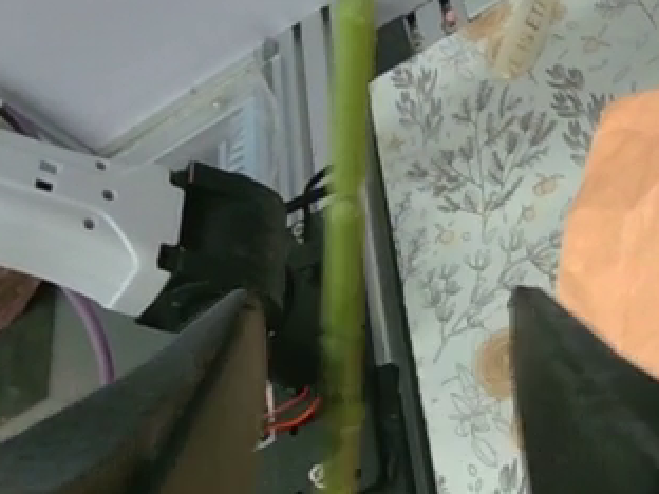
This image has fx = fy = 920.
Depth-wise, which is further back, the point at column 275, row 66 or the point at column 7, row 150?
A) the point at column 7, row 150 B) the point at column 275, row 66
B
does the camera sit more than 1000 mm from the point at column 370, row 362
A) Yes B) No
B
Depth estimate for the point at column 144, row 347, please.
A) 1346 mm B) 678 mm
B
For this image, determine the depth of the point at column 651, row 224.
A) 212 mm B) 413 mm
B
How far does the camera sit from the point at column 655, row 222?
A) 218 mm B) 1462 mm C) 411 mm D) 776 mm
C
